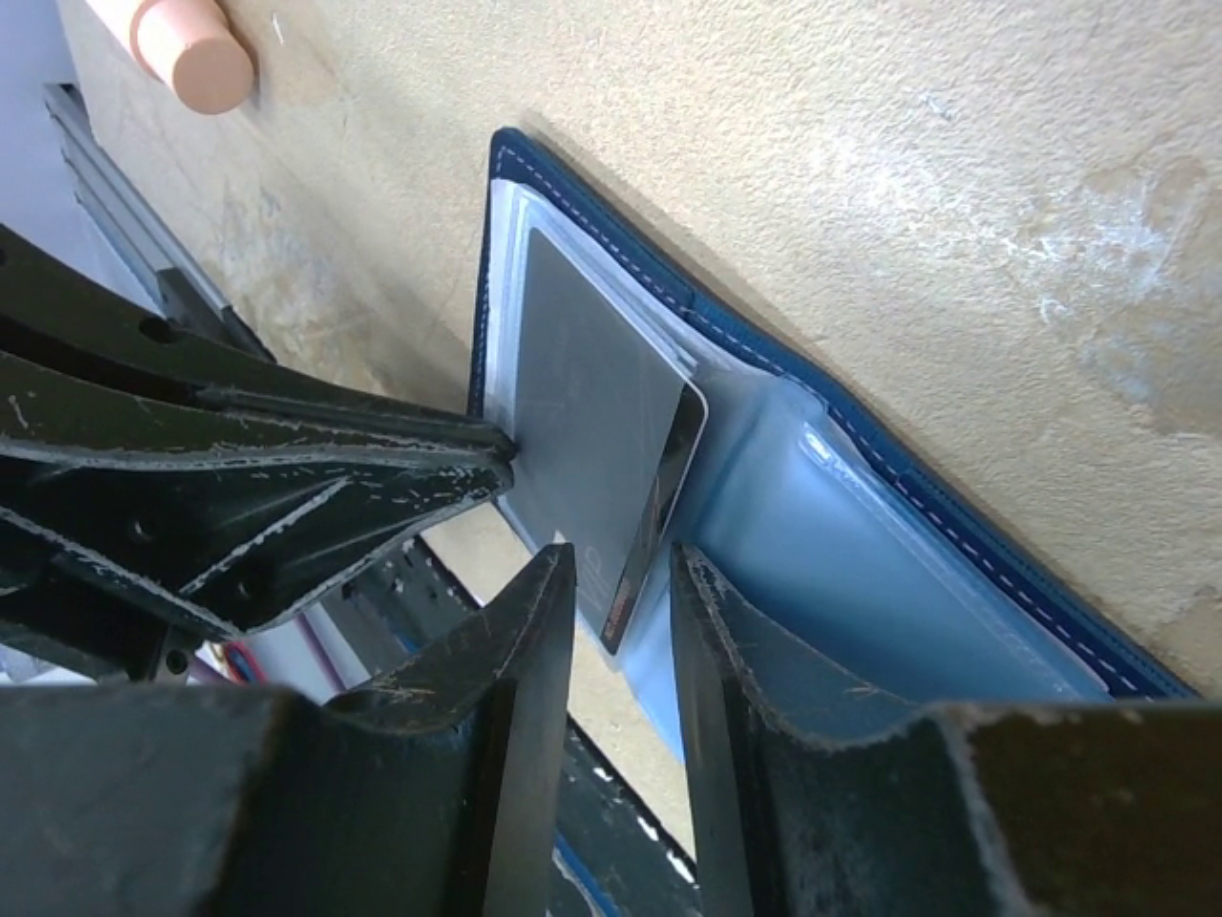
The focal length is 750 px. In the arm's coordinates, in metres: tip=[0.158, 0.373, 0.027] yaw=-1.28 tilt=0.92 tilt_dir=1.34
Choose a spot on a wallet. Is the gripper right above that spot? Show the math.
Wallet: at (909, 602)
Where the gripper would land: (652, 544)
Offset right in the picture ≈ 0.055 m
Offset up in the picture ≈ 0.015 m (measured parallel to the ground, though from here the point appears below the landing spot)
Picture right, in the arm's axes = (cos(yaw), sin(yaw)) = (cos(-1.28), sin(-1.28)) = (0.287, -0.958)
Picture up, in the arm's axes = (-sin(yaw), cos(yaw)) = (0.958, 0.287)
Move = offset right × picture right + offset up × picture up = 0.055 × (0.287, -0.958) + 0.015 × (0.958, 0.287) = (0.030, -0.048) m
Target = tip + move = (0.158, 0.373) + (0.030, -0.048) = (0.188, 0.325) m
Distance to move = √(0.030² + (-0.048)²) = 0.057 m
Lined up (within 0.02 m)? 0.057 ≥ 0.02, so no
